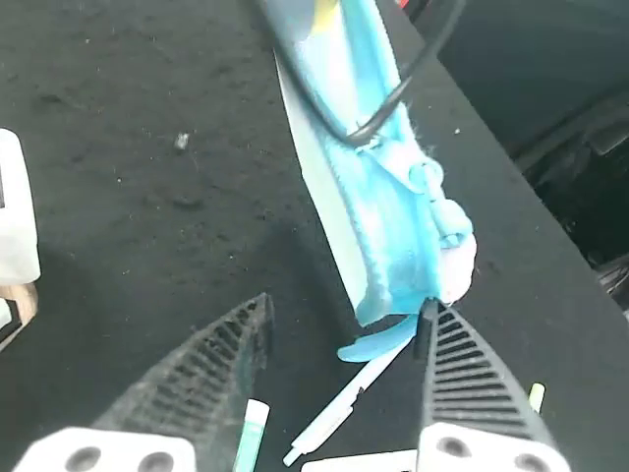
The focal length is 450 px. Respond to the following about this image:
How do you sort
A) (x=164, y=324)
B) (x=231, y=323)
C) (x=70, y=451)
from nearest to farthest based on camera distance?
1. (x=70, y=451)
2. (x=231, y=323)
3. (x=164, y=324)

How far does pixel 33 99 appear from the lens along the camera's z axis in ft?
1.081

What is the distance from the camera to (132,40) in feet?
1.267

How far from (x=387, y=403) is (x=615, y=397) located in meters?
0.224

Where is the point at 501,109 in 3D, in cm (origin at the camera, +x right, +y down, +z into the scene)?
(33.7, -21.2, 78.2)

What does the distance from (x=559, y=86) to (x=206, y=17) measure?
55.6cm

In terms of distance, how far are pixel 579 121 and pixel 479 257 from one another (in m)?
0.484

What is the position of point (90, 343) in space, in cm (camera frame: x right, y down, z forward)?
(-13.1, 6.8, 26.9)

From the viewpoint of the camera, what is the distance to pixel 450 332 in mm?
112

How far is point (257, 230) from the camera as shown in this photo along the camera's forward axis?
34.2 cm

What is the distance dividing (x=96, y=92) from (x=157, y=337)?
20.1 centimetres

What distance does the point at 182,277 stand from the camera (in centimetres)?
30.6

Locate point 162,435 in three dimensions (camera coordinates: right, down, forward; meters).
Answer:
(-0.026, 0.037, 0.081)

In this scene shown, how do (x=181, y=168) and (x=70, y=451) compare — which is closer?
(x=70, y=451)

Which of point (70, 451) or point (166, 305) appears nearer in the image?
point (70, 451)

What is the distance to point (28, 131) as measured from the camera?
0.317 meters

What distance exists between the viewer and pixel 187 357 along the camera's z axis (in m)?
0.102

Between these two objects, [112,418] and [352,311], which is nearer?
[112,418]

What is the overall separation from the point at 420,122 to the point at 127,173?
295mm

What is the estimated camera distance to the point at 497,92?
765mm

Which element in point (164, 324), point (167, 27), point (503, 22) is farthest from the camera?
point (503, 22)

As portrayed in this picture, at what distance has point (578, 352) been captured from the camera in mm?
396

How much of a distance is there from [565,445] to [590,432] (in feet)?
0.103
